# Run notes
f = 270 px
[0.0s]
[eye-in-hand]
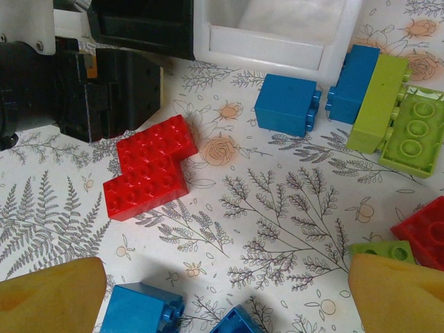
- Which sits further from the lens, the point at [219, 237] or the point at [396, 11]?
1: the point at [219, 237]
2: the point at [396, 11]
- 2
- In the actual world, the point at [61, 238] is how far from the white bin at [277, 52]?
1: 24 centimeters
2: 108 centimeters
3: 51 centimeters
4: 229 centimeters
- 1
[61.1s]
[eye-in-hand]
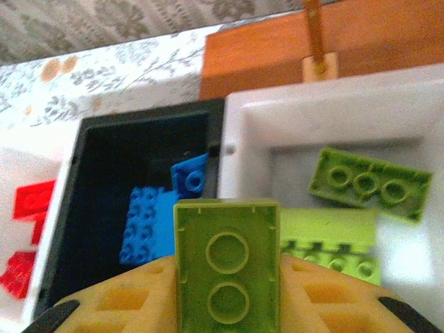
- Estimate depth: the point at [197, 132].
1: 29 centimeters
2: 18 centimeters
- 2
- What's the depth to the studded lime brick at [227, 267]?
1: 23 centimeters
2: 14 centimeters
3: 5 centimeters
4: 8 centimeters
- 4
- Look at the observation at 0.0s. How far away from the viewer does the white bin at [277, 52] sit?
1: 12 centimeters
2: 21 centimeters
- 2
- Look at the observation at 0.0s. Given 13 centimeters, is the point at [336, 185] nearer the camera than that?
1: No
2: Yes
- 1
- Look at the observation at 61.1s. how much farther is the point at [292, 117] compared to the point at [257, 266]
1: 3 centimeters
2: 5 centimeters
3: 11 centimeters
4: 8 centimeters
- 4
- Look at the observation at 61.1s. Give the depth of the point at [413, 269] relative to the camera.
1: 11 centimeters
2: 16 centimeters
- 2
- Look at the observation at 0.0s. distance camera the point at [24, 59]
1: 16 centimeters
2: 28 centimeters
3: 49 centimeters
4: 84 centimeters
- 1
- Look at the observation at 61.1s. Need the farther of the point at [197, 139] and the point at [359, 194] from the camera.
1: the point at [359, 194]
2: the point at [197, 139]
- 2
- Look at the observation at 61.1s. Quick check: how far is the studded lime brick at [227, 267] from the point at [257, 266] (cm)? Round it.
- 1 centimeter
